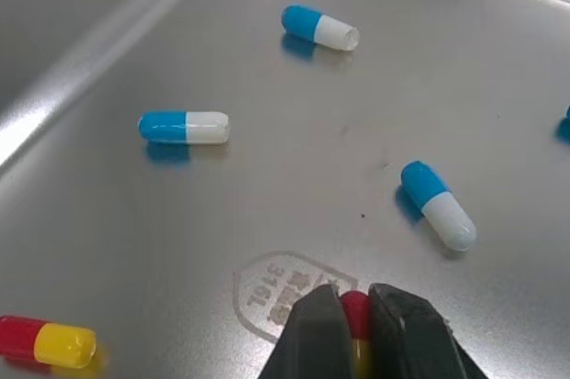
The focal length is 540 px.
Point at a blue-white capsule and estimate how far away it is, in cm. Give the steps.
Pixel: (303, 22)
Opposite edges: (281, 15), (358, 40)
Span in pixels = √((358 − 281)² + (40 − 15)²) = 81 px
Actual span ≈ 2.1 cm
Depth = focal length × actual span ÷ span in pixels = 540 × 2.1 ÷ 81 = 14.0 cm
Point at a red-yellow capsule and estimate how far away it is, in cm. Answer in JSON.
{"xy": [15, 338], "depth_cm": 9.3}
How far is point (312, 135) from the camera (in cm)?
12.9
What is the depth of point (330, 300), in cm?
9.1
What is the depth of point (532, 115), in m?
0.135
